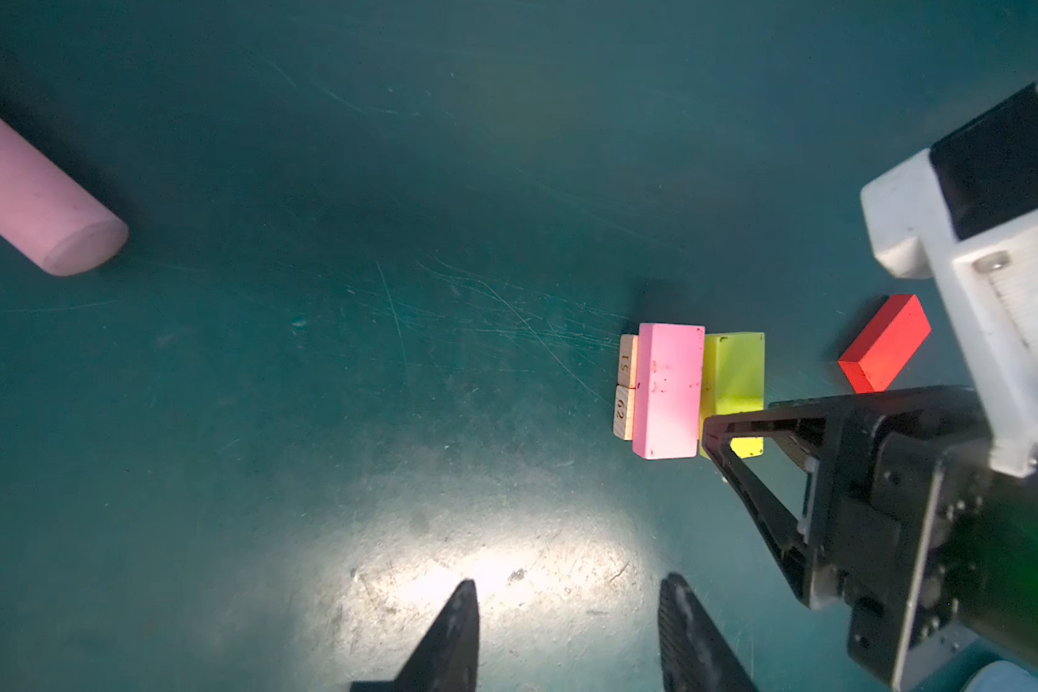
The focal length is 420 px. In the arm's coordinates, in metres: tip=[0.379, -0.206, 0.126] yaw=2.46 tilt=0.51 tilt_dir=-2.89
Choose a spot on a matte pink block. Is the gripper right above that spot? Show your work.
Matte pink block: at (665, 402)
Going straight down, the gripper lands at: (488, 445)
Error right in the picture ≈ 0.079 m
Error up in the picture ≈ 0.020 m
Picture right, in the arm's axes = (cos(yaw), sin(yaw)) = (cos(2.46), sin(2.46)) = (-0.777, 0.630)
Picture up, in the arm's axes = (-sin(yaw), cos(yaw)) = (-0.630, -0.777)
Move = error right × picture right + error up × picture up = 0.079 × (-0.777, 0.630) + 0.020 × (-0.630, -0.777) = (-0.074, 0.034) m
Target = tip + move = (0.379, -0.206) + (-0.074, 0.034) = (0.305, -0.172) m
Length of the move = √((-0.074)² + 0.034²) = 0.081 m
Lined up (within 0.02 m)? 0.081 ≥ 0.02, so no
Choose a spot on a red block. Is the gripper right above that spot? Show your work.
Red block: at (893, 335)
Going straight down, the gripper lands at: (488, 445)
Error right in the picture ≈ 0.250 m
Error up in the picture ≈ 0.049 m
Picture right, in the arm's axes = (cos(yaw), sin(yaw)) = (cos(2.46), sin(2.46)) = (-0.777, 0.630)
Picture up, in the arm's axes = (-sin(yaw), cos(yaw)) = (-0.630, -0.777)
Move = error right × picture right + error up × picture up = 0.250 × (-0.777, 0.630) + 0.049 × (-0.630, -0.777) = (-0.225, 0.119) m
Target = tip + move = (0.379, -0.206) + (-0.225, 0.119) = (0.154, -0.087) m
Length of the move = √((-0.225)² + 0.119²) = 0.255 m
Lined up (within 0.02 m)? 0.255 ≥ 0.02, so no
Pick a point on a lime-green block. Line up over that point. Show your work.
Lime-green block: at (731, 376)
Going straight down, the gripper lands at: (488, 445)
Error right in the picture ≈ 0.113 m
Error up in the picture ≈ 0.031 m
Picture right, in the arm's axes = (cos(yaw), sin(yaw)) = (cos(2.46), sin(2.46)) = (-0.777, 0.630)
Picture up, in the arm's axes = (-sin(yaw), cos(yaw)) = (-0.630, -0.777)
Move = error right × picture right + error up × picture up = 0.113 × (-0.777, 0.630) + 0.031 × (-0.630, -0.777) = (-0.107, 0.047) m
Target = tip + move = (0.379, -0.206) + (-0.107, 0.047) = (0.272, -0.159) m
Length of the move = √((-0.107)² + 0.047²) = 0.117 m
Already lined up (within 0.02 m)? 0.117 ≥ 0.02, so no
